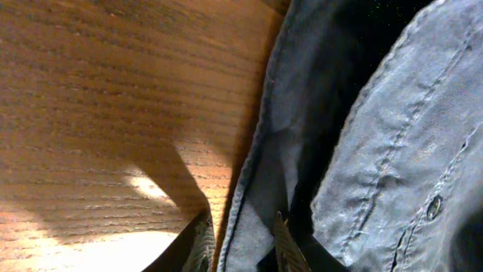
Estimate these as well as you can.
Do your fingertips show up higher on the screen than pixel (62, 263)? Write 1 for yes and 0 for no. 1
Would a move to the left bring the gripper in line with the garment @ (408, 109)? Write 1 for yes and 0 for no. 0
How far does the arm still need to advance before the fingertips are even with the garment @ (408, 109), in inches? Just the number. 1.9
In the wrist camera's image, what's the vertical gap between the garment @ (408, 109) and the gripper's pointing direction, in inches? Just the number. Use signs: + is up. 1.2
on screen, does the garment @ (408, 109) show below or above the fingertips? above
